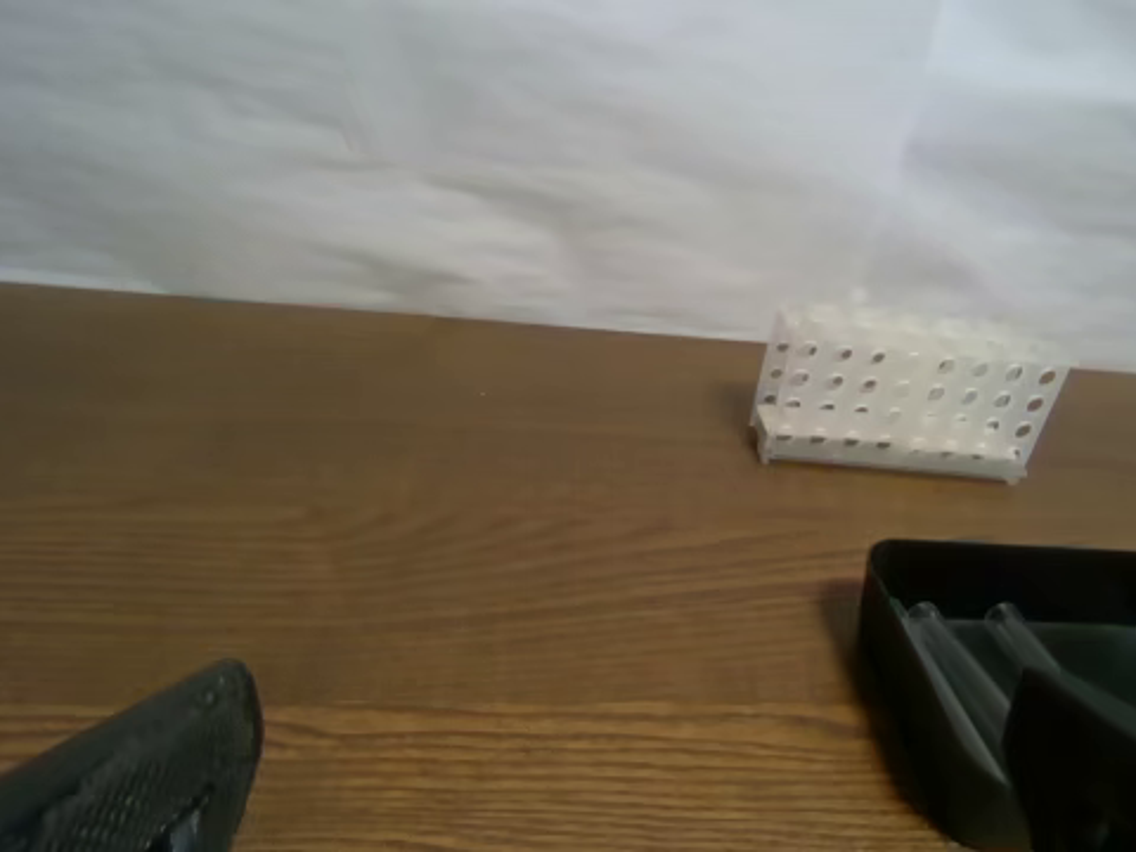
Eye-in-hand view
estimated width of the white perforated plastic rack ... 3.9 inches
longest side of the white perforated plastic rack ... 7.5 inches
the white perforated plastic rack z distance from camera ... 18.9 inches
